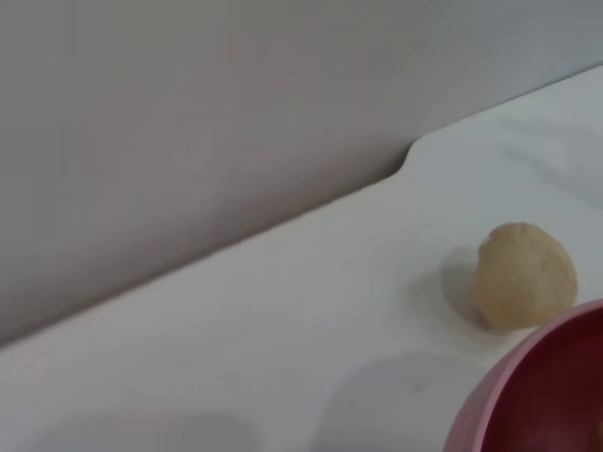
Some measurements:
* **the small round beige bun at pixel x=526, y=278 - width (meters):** 0.055
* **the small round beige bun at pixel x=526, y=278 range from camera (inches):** 12.4
